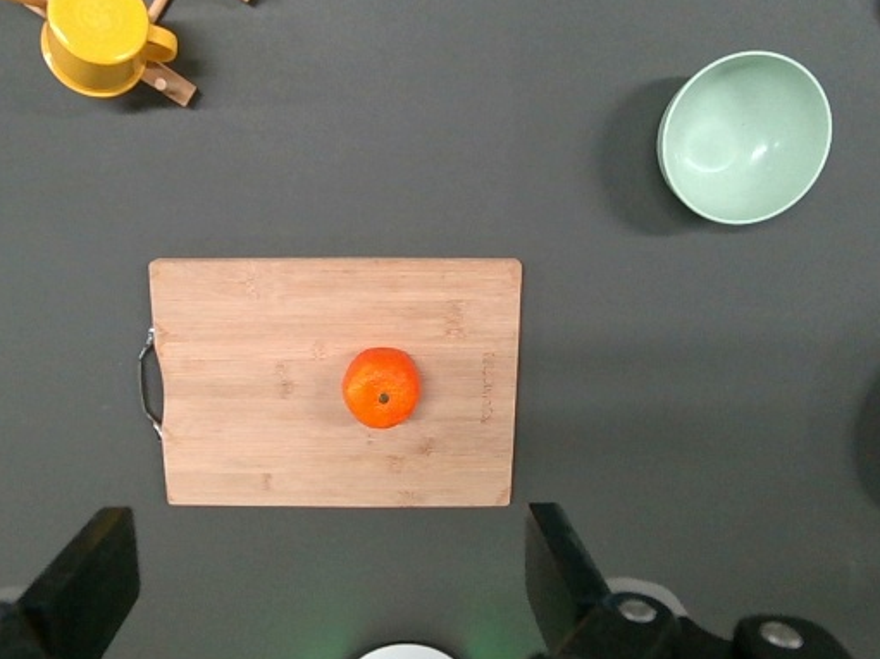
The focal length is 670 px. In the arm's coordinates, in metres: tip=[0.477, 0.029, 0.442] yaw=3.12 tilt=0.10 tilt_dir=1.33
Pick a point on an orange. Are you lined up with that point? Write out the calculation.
Orange: pixel (383, 388)
Spot straight below the gripper: (374, 275)
Gap right in the image ≈ 0.007 m
Gap up in the image ≈ -0.087 m
Image right, in the arm's axes = (cos(yaw), sin(yaw)) = (cos(3.12), sin(3.12)) = (-1.000, 0.022)
Image up, in the arm's axes = (-sin(yaw), cos(yaw)) = (-0.022, -1.000)
Move = gap right × image right + gap up × image up = 0.007 × (-1.000, 0.022) + (-0.087) × (-0.022, -1.000) = (-0.005, 0.087) m
Goal = tip + move = (0.477, 0.029) + (-0.005, 0.087) = (0.472, 0.116) m
Length of the move = √((-0.005)² + 0.087²) = 0.087 m
Lined up (within 0.02 m)? 0.087 ≥ 0.02, so no
